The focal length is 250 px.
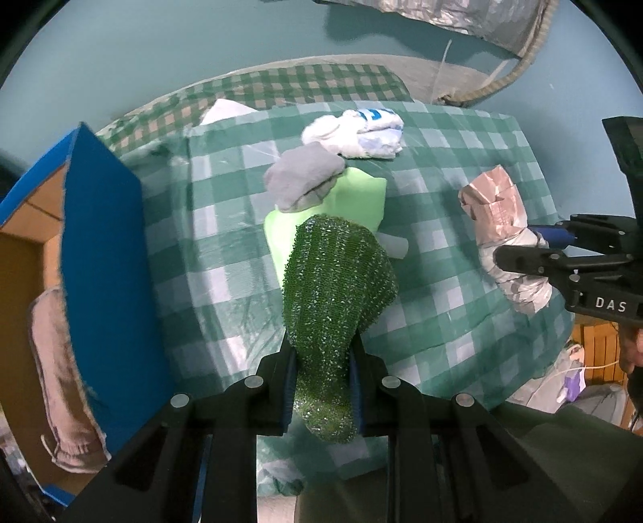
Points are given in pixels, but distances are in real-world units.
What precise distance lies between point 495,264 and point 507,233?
0.086 ft

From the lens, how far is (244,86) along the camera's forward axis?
0.568 meters

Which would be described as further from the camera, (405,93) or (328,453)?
(405,93)

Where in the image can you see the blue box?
(100, 250)

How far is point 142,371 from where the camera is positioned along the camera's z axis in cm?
13.2

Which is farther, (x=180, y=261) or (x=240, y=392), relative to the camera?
(x=180, y=261)

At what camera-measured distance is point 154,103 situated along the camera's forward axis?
0.514 meters

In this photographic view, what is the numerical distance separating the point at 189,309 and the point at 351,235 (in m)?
0.156

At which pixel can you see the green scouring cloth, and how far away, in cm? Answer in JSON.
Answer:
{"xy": [337, 281], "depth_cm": 10.3}

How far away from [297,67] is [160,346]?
2.788ft

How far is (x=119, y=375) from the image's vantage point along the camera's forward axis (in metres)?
0.104

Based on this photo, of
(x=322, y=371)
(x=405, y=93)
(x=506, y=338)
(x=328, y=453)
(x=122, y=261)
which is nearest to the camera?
(x=322, y=371)

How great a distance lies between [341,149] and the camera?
0.202 m

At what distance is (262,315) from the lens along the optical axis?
7.69 inches

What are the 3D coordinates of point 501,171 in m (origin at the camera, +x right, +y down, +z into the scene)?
(0.131, -0.071, 0.131)

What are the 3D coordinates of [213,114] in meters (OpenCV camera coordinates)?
(-0.312, -0.458, 0.566)

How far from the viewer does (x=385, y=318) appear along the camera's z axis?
20.7 centimetres

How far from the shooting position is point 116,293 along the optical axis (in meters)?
0.129

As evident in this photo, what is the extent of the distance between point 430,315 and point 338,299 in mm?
150
